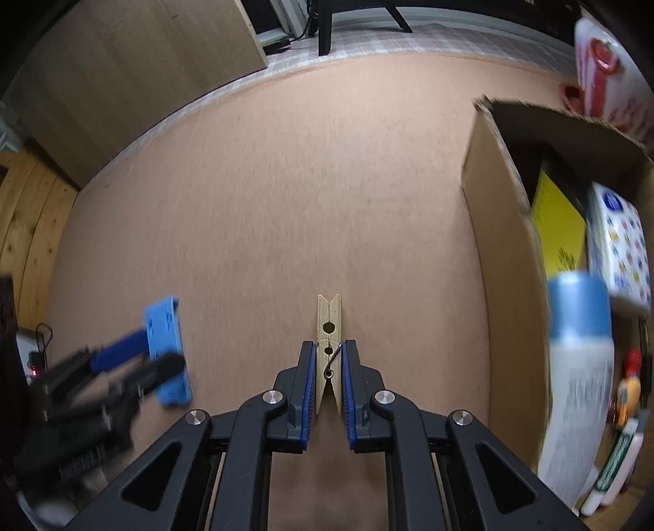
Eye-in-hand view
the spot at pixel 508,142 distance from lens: 3.6 inches
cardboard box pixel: 502,253
